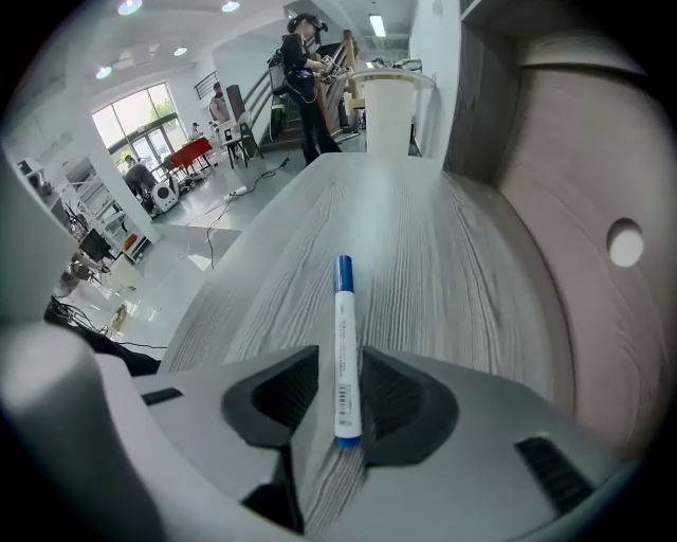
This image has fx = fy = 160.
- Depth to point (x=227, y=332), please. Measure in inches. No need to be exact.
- It's about 5 in away.
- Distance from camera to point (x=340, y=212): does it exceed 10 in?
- no
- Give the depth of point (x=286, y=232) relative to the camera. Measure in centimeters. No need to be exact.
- Depth: 18 cm.
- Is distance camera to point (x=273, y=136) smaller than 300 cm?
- yes
